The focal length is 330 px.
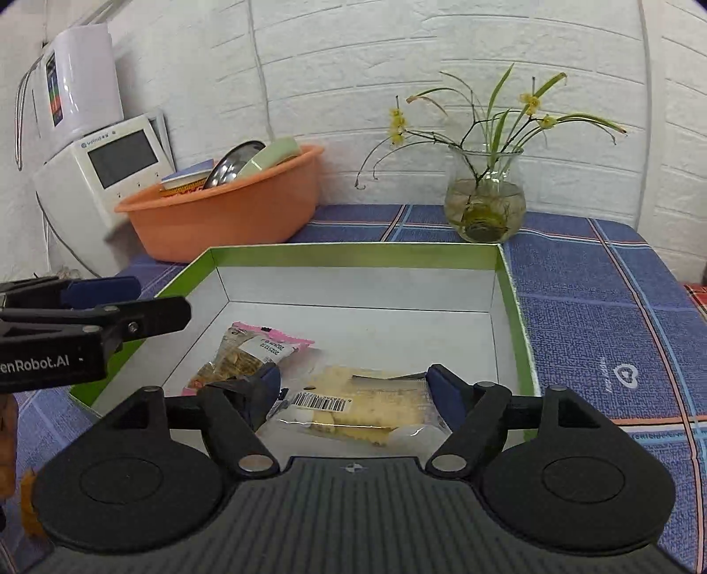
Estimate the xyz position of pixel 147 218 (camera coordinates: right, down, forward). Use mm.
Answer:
(-306, -101, 409)

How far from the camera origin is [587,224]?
42.4cm

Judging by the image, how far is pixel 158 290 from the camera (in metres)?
0.414

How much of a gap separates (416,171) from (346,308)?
1.039 ft

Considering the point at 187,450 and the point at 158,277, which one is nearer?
the point at 187,450

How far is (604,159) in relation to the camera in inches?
15.08

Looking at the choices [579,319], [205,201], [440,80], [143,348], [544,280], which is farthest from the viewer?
[440,80]

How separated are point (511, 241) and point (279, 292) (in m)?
0.299

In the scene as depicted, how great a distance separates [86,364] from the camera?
3.48 inches

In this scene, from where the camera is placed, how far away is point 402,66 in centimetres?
42.7

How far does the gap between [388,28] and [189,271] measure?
0.455 metres

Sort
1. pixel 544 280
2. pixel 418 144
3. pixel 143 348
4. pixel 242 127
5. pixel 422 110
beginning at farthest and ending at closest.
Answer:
1. pixel 242 127
2. pixel 418 144
3. pixel 422 110
4. pixel 544 280
5. pixel 143 348

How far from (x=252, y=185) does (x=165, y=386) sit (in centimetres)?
24.2

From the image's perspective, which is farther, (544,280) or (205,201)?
(205,201)

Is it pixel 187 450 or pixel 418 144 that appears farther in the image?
pixel 418 144

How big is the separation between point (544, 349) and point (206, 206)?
38.5cm

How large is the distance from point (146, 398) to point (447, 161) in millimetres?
523

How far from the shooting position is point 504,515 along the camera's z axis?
0.040 metres

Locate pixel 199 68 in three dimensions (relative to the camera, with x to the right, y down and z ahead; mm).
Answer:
(-326, -458, 522)

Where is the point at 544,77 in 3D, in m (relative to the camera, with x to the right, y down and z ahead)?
(0.283, -0.313, 0.357)

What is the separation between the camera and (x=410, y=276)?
28.1 cm

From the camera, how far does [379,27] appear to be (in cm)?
39.9

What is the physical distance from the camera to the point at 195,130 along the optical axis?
0.613m
